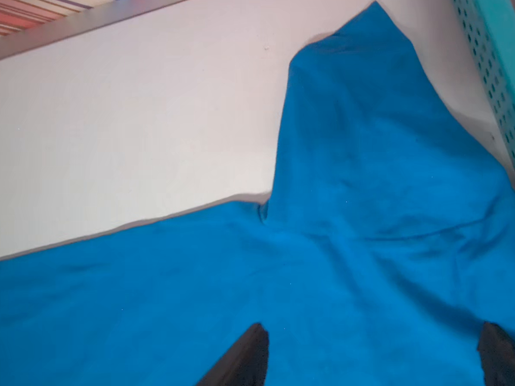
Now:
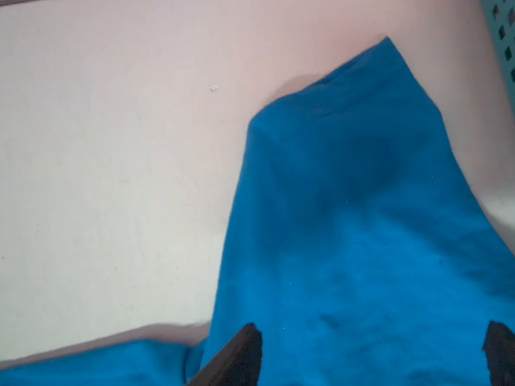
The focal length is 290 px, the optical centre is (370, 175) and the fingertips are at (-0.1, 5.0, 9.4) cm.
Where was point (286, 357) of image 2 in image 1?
[319, 205]
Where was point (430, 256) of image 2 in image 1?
[412, 137]
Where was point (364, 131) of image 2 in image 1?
[363, 62]
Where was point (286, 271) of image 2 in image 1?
[318, 153]
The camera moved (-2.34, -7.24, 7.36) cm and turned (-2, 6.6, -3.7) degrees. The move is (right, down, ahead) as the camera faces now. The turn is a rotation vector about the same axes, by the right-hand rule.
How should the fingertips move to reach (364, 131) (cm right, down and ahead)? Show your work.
Match in image 1: (363, 62)
Lens distortion: small, but non-square pixels can throw off triangulation
Estimated depth ≈ 15.5 cm
Right of the camera ≈ -0.3 cm
Down from the camera ≈ -2.2 cm
Offset = (right, down, depth) - fingertips = (-0.3, -2.2, 15.5) - (-0.1, 5.0, 9.4) = (-0.2, -7.2, 6.1) cm
Is that point where the fingertips would close? no
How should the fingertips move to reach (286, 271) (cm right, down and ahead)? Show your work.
Match in image 1: (318, 153)
Lens distortion: small
Corrected for the turn = (318, 153) rotated by (2, -6.6, 3.7) degrees = (284, 138)
Disparity in y = 138 - 271 = -133 px
Pixels from centre = 138 - 175 = -37 px
Depth = (focal length · move down - pixels from centre · move ahead) / disparity = (290 · (-7.24) - (-37) · 7.36) / (-133) = (-2099.6 - (-272.32)) / (-133) = -1827.28 / (-133) = 13.7 cm
Right of the camera ≈ -4.0 cm
Down from the camera ≈ 4.3 cm
Offset = (right, down, depth) - fingertips = (-4.0, 4.3, 13.7) - (-0.1, 5.0, 9.4) = (-3.9, -0.7, 4.3) cm
Is that point where the fingertips would close? no
